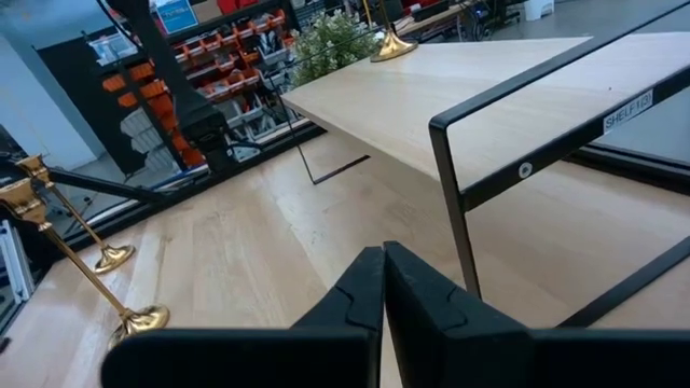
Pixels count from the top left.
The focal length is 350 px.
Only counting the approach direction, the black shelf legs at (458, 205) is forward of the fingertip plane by 3.1 centimetres.
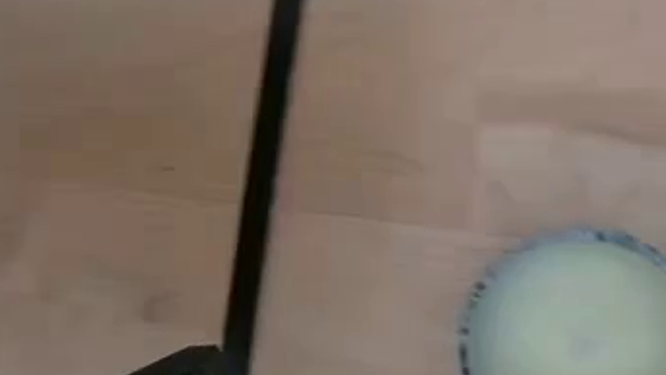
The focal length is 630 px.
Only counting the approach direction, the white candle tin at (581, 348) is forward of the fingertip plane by 4.3 centimetres.
